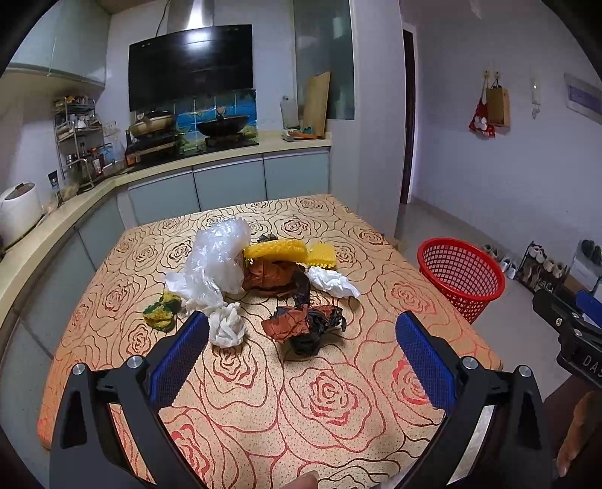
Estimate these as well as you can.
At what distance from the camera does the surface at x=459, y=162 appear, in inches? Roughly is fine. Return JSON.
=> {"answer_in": 67}
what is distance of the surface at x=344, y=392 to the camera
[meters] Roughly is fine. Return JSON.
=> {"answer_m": 0.20}
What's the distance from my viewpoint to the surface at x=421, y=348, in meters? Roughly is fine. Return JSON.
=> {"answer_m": 0.08}
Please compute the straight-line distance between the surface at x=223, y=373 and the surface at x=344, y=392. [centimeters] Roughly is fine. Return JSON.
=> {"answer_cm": 13}
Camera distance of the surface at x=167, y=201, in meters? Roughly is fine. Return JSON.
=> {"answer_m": 1.02}
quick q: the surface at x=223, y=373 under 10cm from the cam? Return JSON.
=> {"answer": false}
